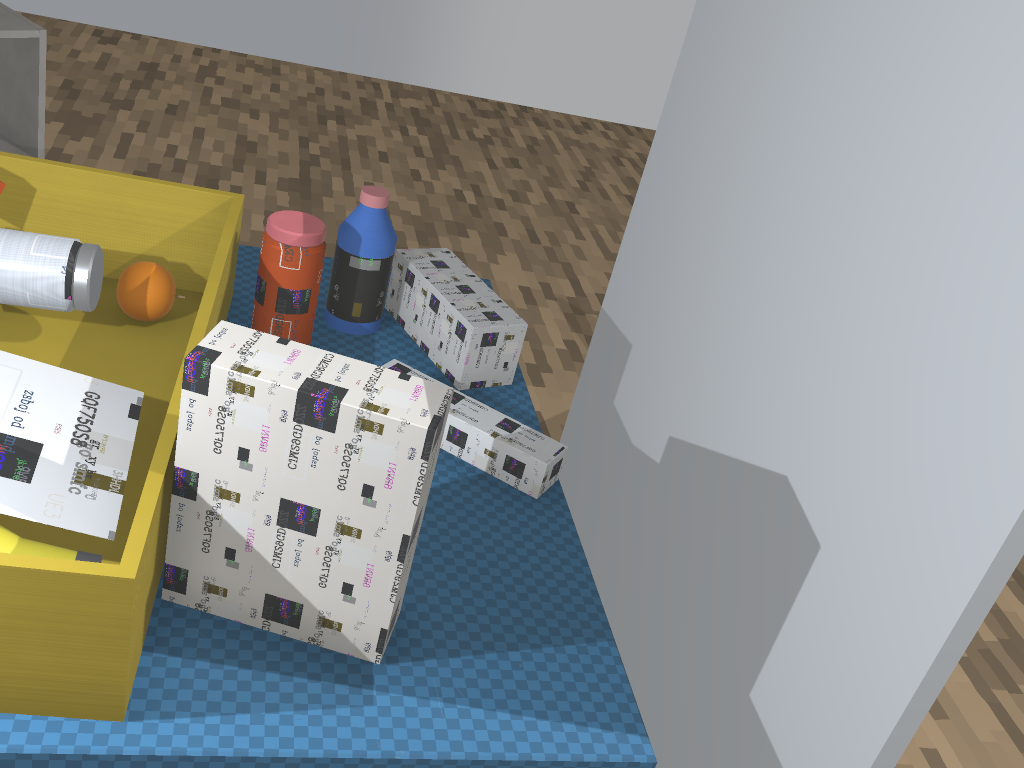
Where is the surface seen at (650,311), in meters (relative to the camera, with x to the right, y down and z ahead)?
(0.166, -0.087, 1.278)

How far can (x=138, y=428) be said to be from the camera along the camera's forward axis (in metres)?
0.932

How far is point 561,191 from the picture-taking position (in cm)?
451.7

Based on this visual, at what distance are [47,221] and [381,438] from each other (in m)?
0.621

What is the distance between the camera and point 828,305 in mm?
904

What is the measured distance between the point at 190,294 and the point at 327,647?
0.530 meters

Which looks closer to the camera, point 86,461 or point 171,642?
point 171,642

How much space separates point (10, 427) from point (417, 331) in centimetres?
47.7

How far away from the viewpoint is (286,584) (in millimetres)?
744

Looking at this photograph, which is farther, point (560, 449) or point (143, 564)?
point (560, 449)

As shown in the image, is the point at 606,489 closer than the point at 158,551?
No

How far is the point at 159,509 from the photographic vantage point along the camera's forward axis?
0.703m

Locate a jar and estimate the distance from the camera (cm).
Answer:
(49,271), 94.1 cm

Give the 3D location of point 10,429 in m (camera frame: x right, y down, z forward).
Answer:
(-0.375, 0.034, 0.798)

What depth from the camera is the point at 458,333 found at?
3.638ft

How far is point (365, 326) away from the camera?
3.839 feet

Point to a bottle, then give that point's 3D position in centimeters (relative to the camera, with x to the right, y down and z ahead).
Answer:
(361, 266), at (-15.9, -12.4, 112.9)

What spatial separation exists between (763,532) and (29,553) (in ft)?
1.988

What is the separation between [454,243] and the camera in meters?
3.770
